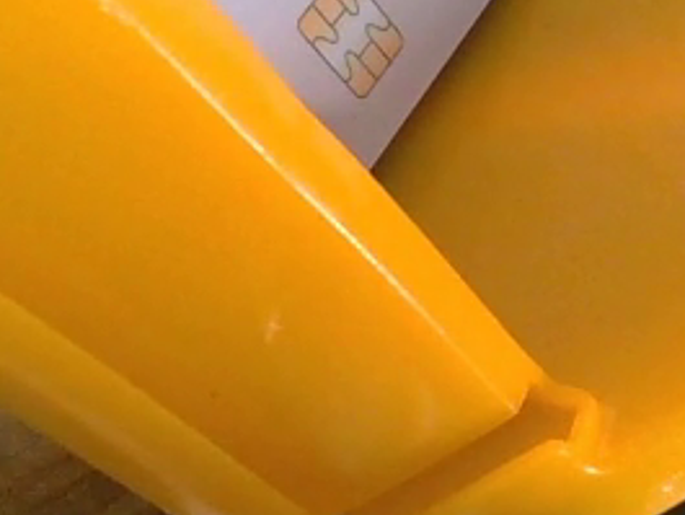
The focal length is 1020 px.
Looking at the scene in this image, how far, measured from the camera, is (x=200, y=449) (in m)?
0.070

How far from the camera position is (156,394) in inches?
2.65

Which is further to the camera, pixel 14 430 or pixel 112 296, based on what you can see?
pixel 14 430

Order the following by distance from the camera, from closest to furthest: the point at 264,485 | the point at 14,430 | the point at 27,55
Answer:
the point at 27,55, the point at 264,485, the point at 14,430

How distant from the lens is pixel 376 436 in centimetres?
7.3

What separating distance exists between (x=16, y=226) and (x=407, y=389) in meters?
0.028

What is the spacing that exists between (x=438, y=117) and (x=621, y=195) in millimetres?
29

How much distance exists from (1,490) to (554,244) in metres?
0.055

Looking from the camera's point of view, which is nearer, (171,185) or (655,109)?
(171,185)

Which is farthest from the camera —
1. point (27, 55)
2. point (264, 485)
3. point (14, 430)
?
point (14, 430)

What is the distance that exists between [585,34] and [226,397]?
0.059 m

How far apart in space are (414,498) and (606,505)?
1.5 cm

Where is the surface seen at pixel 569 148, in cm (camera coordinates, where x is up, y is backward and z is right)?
(1.0, -9.7, 2.2)

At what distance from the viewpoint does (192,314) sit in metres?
0.064

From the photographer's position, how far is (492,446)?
0.245 feet

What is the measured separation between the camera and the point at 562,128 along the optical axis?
0.099m

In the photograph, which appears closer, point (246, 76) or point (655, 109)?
point (246, 76)

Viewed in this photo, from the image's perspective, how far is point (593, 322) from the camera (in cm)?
8.3

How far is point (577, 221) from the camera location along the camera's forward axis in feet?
0.298

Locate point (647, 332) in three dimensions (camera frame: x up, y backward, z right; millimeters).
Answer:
(-6, -79, 25)

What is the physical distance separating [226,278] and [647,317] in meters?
0.036

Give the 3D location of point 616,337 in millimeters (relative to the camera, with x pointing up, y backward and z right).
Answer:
(-7, -81, 22)

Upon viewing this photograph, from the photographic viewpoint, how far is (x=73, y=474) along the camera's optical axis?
0.100 m
